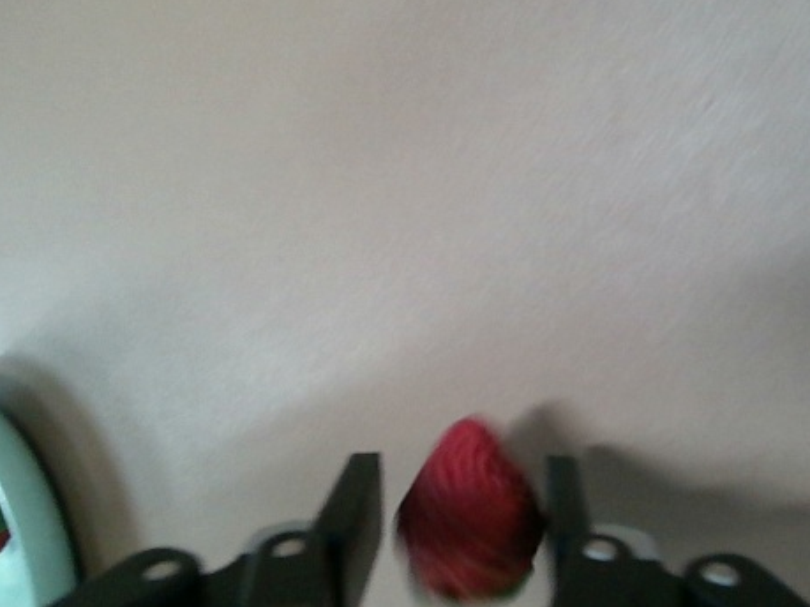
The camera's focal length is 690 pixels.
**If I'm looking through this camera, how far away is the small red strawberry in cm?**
14.3 cm

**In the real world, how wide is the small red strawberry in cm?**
3.1 cm

